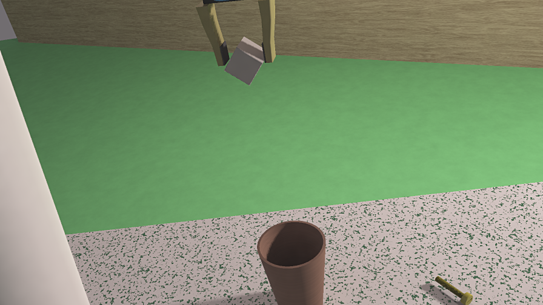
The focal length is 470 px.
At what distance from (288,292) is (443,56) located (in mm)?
2502

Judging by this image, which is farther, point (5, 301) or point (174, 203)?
point (174, 203)

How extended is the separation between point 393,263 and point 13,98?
51.5 cm

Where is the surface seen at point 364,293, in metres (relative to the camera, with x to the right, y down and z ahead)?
(0.119, 0.181, 0.601)

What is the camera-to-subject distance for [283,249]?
0.594 meters

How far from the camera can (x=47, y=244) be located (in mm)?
293

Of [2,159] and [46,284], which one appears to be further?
[46,284]

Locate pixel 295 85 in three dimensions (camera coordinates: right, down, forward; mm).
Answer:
(142, -401, 2788)

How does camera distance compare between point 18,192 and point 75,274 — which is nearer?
point 18,192

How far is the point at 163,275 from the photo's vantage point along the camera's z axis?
681 mm

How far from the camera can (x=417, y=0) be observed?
2.635 metres

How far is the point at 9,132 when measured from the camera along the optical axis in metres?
0.264

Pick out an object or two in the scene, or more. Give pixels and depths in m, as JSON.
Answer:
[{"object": "bolt", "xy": [463, 296], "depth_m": 0.559}, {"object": "cube", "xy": [245, 61], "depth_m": 0.652}, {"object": "cup", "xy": [293, 252], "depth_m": 0.599}]

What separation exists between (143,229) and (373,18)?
93.75 inches

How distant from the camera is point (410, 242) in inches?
26.21

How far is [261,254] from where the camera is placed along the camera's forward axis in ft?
1.771

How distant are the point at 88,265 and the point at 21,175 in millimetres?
497

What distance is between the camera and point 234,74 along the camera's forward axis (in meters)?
0.667
